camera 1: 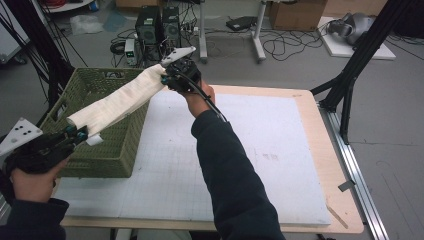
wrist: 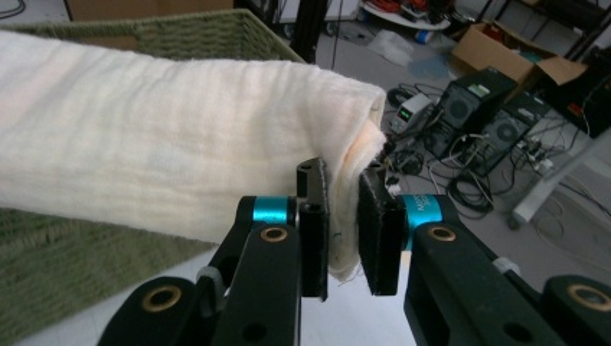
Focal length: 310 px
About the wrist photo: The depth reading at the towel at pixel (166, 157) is 12 centimeters.
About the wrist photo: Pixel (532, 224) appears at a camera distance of 138 centimeters.
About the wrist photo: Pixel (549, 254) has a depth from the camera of 128 centimeters.
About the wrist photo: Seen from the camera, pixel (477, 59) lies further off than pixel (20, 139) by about 207 centimeters.
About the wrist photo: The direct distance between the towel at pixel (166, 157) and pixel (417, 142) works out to 157 centimeters.
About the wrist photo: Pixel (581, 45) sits 206 centimeters from the camera.
